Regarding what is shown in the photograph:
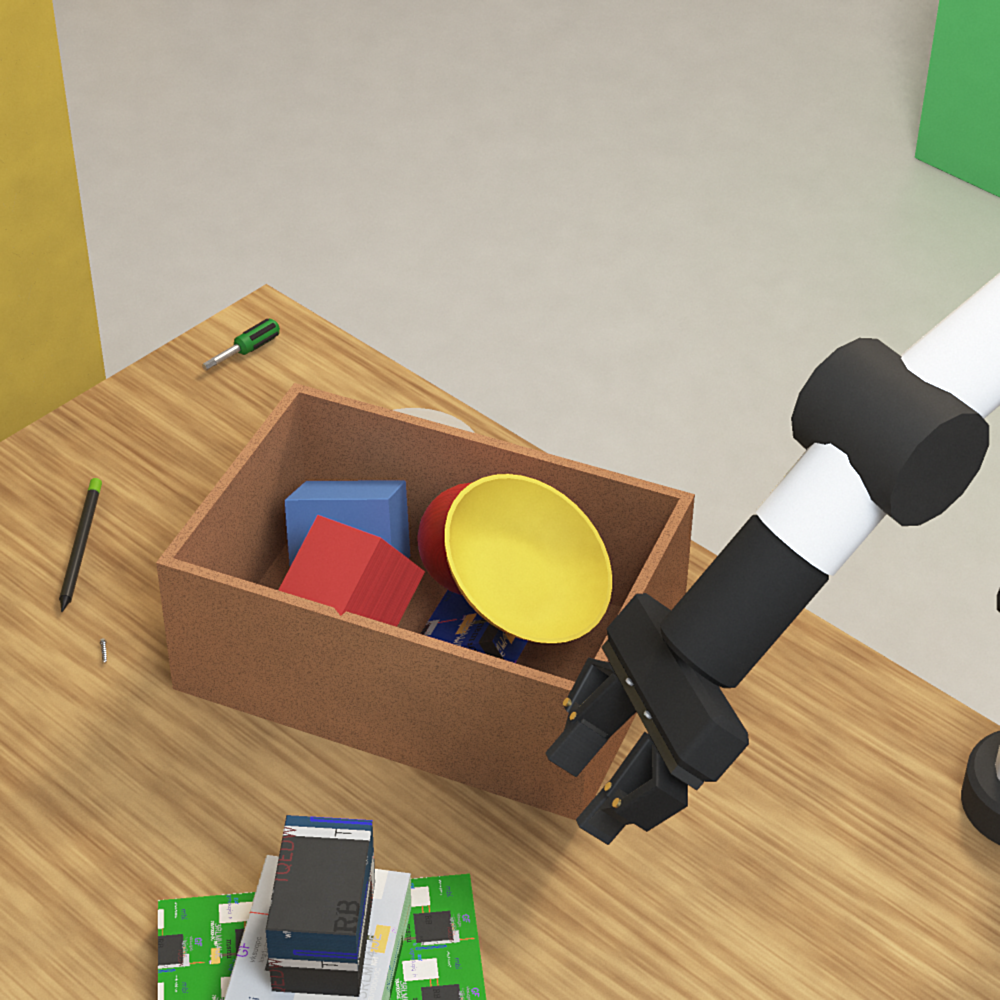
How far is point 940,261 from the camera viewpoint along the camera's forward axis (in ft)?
9.85

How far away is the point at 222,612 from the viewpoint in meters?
1.45

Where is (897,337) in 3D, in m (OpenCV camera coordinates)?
(0.512, -0.209, 2.878)

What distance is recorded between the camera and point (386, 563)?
1.44m

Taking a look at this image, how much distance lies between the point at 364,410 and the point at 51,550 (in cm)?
26.1

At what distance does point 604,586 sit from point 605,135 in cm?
184.6

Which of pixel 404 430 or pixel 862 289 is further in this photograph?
pixel 862 289

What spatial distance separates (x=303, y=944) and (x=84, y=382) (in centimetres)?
102.6

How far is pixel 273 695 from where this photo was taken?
148.9cm

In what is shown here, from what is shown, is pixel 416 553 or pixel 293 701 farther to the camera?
pixel 416 553

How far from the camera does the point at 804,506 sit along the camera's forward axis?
1.05 metres

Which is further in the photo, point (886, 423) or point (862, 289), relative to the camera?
point (862, 289)

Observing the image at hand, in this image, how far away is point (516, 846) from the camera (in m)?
1.43

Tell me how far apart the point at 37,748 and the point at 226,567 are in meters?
0.18

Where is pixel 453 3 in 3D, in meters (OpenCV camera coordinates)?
(-0.073, -0.776, 3.495)

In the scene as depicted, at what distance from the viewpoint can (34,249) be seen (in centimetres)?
202.6

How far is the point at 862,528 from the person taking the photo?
1057 mm
